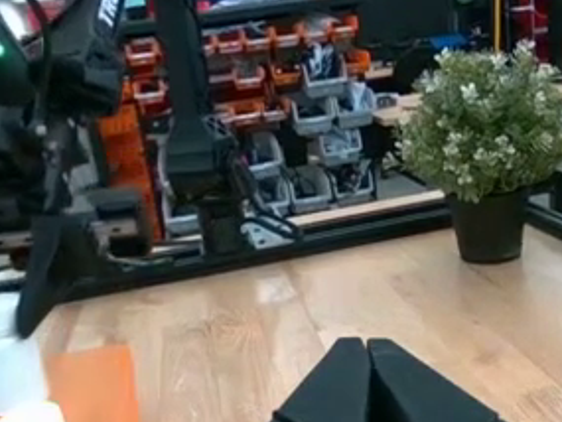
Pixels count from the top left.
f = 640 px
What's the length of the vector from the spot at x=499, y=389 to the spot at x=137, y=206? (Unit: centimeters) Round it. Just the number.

29

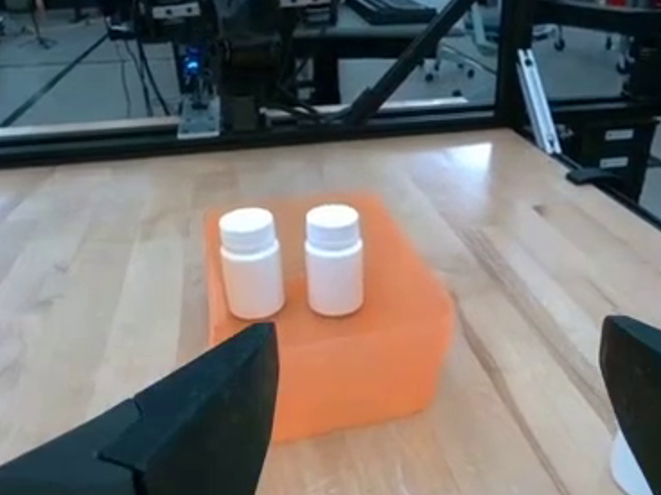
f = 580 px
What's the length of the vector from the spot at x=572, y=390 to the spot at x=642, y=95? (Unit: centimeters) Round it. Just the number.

63

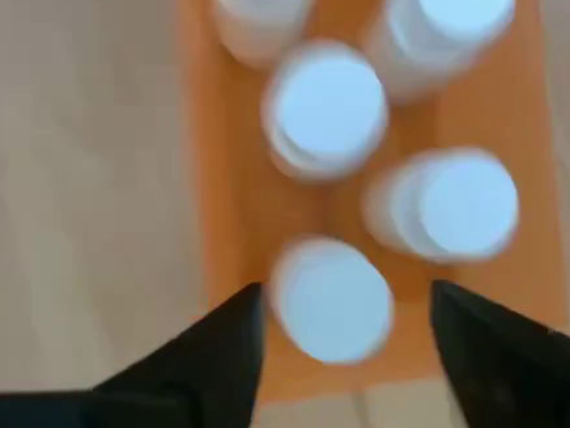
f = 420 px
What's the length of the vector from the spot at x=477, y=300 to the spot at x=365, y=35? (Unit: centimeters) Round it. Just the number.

15

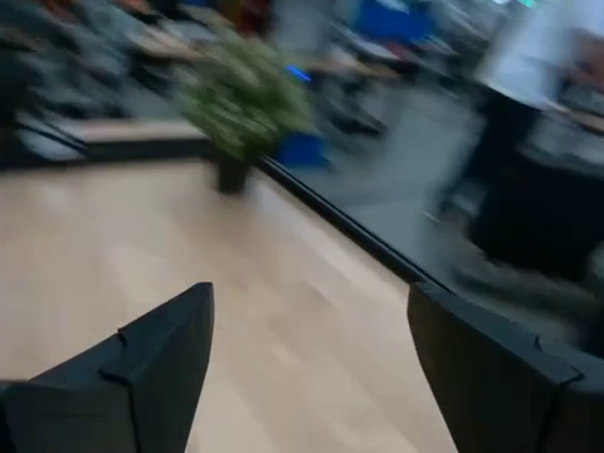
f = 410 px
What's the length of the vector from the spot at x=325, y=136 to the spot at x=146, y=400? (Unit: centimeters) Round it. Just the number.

412

